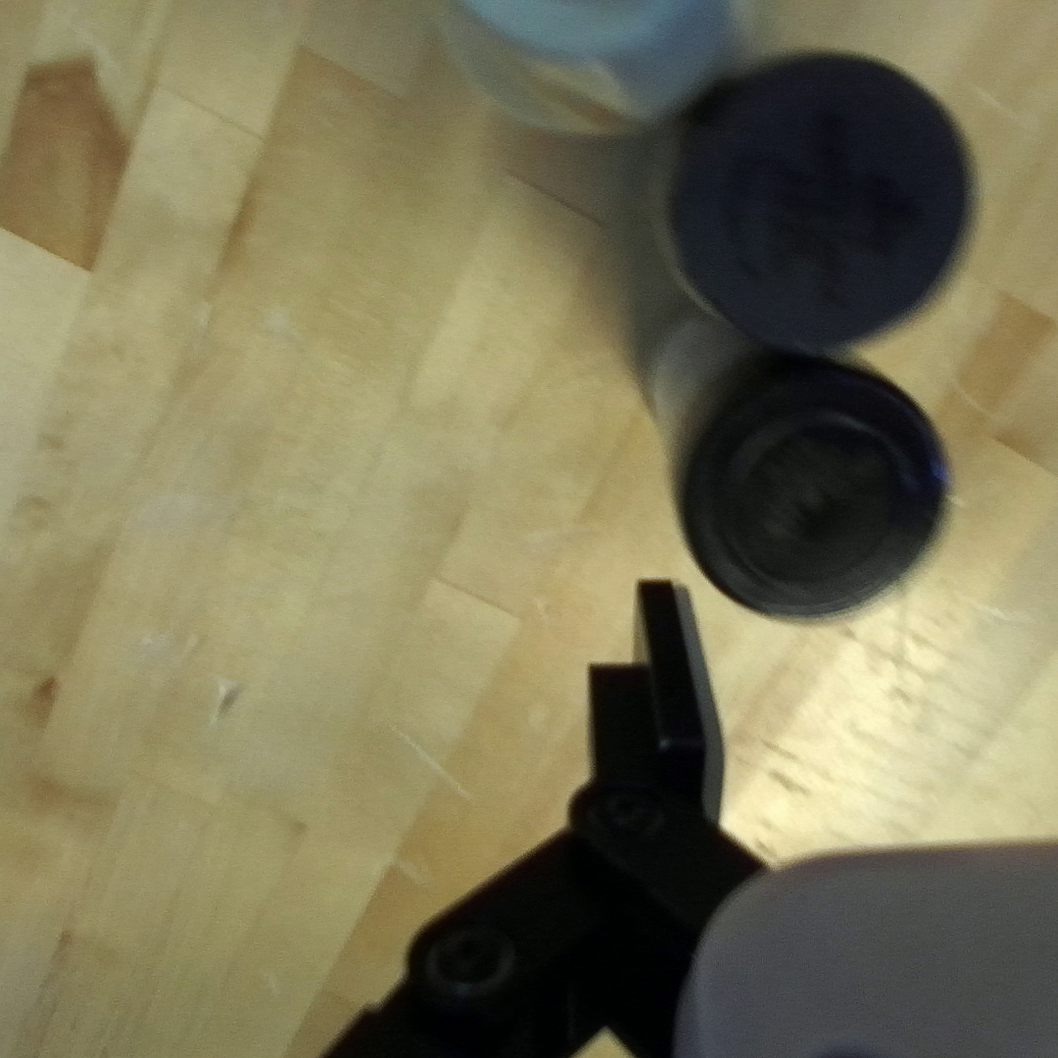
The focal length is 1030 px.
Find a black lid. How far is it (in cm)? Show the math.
Position in the image: (823, 170)
Edges: (676, 259), (961, 142)
Size in pixels = √((961 - 676)² + (259 - 142)²) = 308 px
Physical size ≈ 4.2 cm
Distance = focal length · physical size / size in pixels = 1030 · 4.2 / 308 = 14.0 cm
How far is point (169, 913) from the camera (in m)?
0.336
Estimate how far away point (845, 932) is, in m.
0.075
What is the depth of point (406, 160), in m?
0.252
